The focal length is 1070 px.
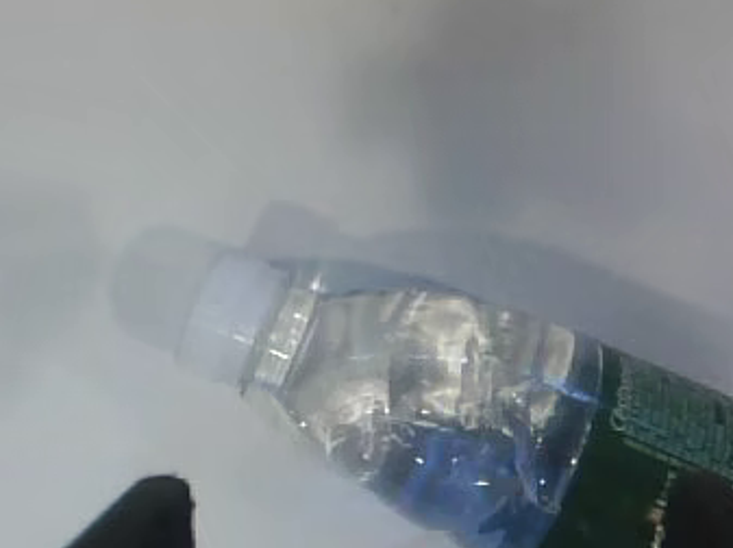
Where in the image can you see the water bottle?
[586,436]

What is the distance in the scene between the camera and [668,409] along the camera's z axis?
0.248 m

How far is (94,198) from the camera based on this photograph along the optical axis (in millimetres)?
297

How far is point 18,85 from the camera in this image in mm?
298

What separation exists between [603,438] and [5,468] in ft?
0.514

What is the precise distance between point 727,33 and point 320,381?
163mm

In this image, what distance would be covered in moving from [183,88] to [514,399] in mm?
130

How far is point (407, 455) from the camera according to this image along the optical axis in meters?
0.249

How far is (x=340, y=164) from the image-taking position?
0.302m

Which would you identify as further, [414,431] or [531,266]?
[531,266]

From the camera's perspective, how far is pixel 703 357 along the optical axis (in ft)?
0.996

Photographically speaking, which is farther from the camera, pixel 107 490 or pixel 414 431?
pixel 107 490

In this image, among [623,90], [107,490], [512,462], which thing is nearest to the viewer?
[512,462]

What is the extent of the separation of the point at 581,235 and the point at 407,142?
0.186 feet

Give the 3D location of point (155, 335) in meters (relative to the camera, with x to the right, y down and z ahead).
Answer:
(-0.057, 0.017, 0.294)

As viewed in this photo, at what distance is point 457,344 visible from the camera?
0.253 meters

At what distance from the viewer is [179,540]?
0.111m

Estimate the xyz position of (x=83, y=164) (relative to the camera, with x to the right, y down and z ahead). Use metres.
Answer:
(-0.077, -0.030, 0.297)
